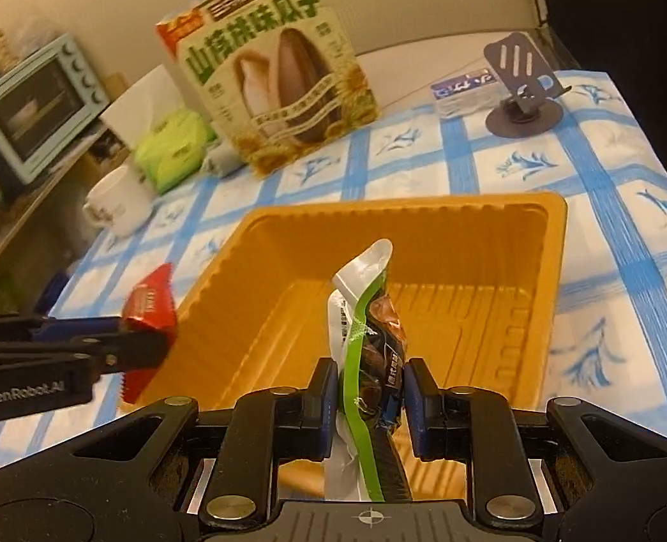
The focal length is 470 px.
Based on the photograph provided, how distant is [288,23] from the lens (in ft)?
1.660

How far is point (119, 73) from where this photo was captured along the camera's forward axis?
1.331 metres

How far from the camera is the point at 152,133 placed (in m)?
0.734

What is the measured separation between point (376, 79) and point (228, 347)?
0.524 metres

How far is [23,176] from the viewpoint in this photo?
1078 millimetres

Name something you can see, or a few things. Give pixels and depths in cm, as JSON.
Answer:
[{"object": "orange plastic tray", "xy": [551, 261], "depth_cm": 24.6}]

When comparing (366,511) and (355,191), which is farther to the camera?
(355,191)

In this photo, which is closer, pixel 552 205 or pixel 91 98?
pixel 552 205

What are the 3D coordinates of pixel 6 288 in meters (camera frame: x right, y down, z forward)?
(-1.028, 0.064, 1.244)

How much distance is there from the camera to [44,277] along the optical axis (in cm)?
138.6

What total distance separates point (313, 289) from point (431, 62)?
46.7cm

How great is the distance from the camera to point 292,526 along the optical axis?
56 millimetres

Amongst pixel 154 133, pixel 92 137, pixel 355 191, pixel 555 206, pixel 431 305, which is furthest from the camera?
pixel 92 137

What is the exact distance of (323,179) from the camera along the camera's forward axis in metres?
0.552

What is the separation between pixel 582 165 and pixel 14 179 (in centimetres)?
131.8

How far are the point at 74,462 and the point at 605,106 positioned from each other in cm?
54.2

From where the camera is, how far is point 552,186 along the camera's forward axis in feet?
1.239

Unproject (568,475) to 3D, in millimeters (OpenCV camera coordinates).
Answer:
(40, 36, 71)
